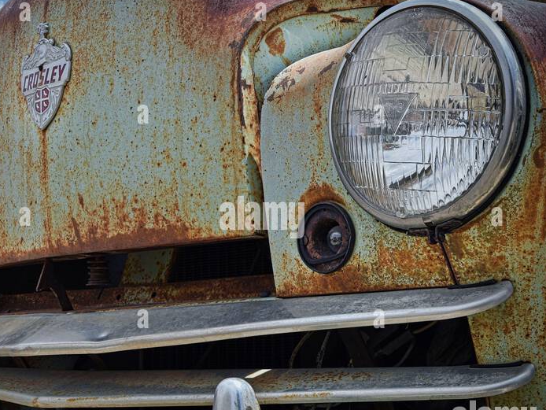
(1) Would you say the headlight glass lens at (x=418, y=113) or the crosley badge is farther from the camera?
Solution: It would be the crosley badge.
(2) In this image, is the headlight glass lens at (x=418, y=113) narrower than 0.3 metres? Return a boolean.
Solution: true
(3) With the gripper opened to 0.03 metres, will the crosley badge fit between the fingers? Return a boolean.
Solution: false
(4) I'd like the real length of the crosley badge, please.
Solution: Roughly 0.11 metres at its longest.
